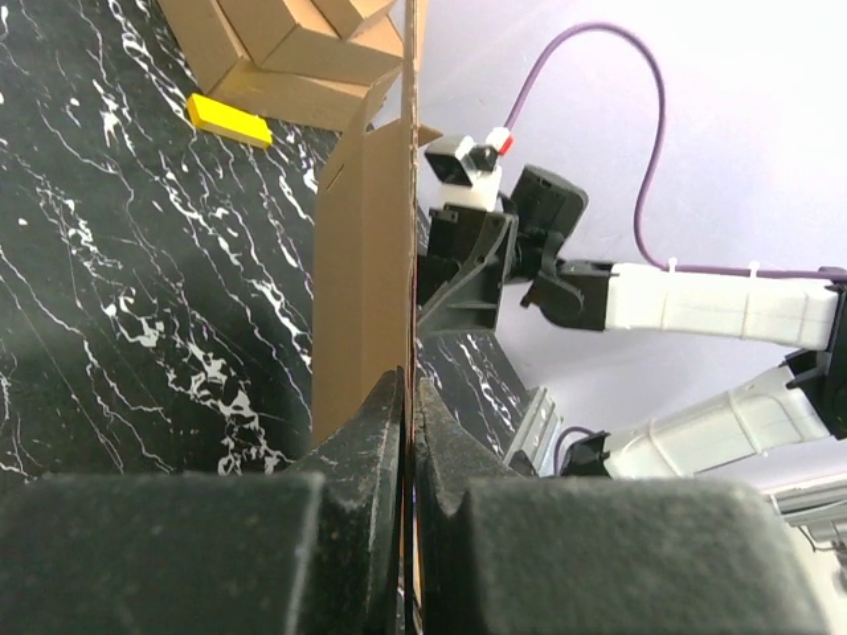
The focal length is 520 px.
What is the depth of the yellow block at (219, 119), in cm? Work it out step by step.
Physical size ≈ 9.1 cm
Endpoints: (186, 107), (272, 139)
Apparent size = √((272 − 186)² + (139 − 107)²) = 92 px
Distance from the camera = focal length × physical size ÷ apparent size = 520 × 9.1 ÷ 92 = 51.4 cm
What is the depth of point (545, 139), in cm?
75.9
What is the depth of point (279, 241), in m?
0.51
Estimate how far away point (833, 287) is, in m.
0.42
